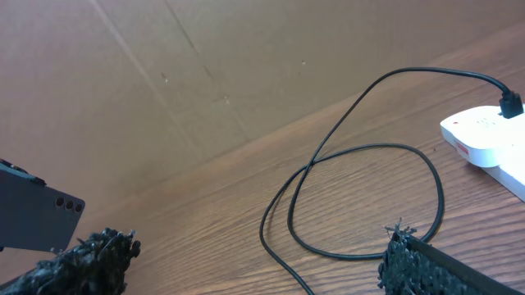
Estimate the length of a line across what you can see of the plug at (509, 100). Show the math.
Physical size ≈ 2.3 cm
Endpoints: (507, 92), (514, 116)
Apparent size = √((514 - 507)² + (116 - 92)²) = 25 px
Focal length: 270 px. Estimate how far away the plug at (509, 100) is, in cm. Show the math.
Depth = focal length × physical size / apparent size = 270 × 2.3 / 25 = 24.8 cm
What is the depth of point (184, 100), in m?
0.636
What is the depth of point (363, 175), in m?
0.367
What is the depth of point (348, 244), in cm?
29.3
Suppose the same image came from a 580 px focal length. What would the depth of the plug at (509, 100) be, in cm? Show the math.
Depth = focal length × physical size / apparent size = 580 × 2.3 / 25 = 53.4 cm
